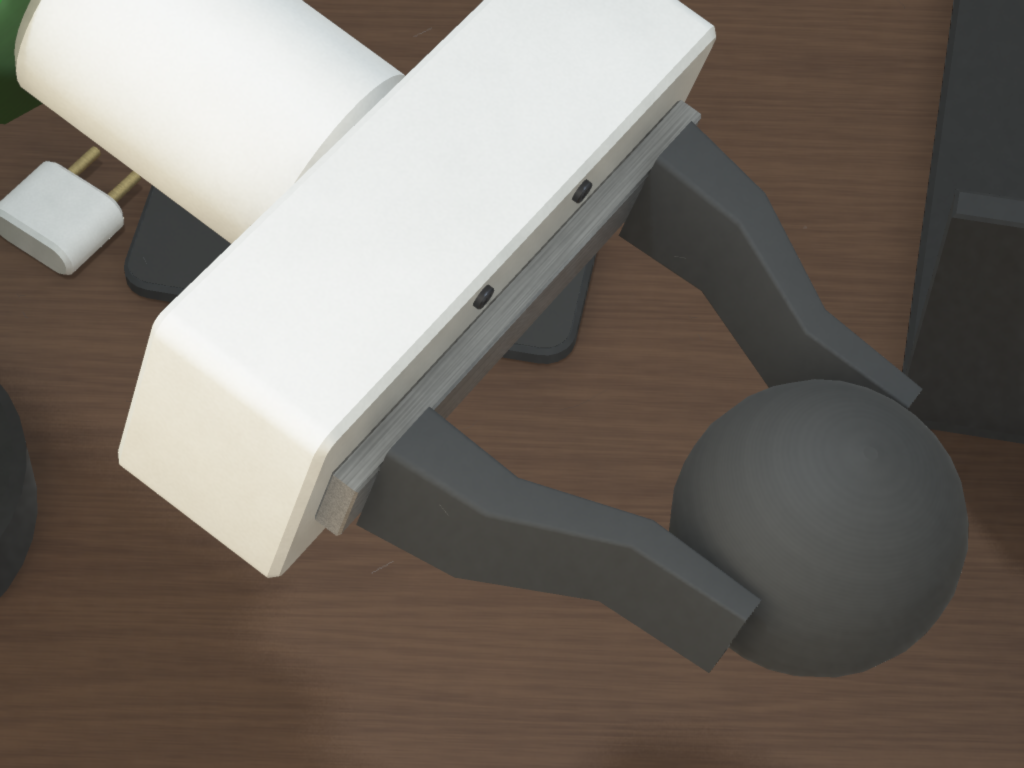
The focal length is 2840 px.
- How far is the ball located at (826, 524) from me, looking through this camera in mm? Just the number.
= 514
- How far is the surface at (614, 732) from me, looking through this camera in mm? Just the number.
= 894
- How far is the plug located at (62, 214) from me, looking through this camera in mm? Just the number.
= 991
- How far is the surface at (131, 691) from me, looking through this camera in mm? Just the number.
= 901
